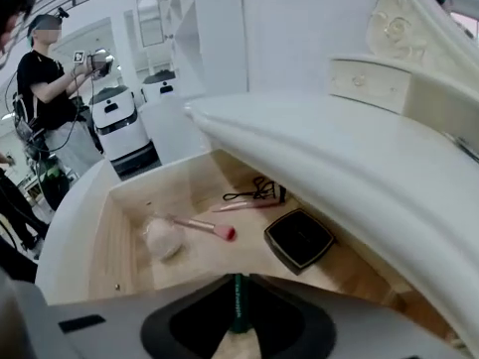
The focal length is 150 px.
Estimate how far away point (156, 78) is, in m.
1.327
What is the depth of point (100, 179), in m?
0.162
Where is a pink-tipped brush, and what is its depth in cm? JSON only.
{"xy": [204, 227], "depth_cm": 19.5}
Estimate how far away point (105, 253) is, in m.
0.112
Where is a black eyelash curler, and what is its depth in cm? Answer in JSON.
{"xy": [259, 186], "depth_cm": 23.9}
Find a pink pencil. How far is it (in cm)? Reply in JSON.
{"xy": [243, 202], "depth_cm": 22.0}
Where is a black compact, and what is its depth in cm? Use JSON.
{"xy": [299, 237], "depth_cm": 16.3}
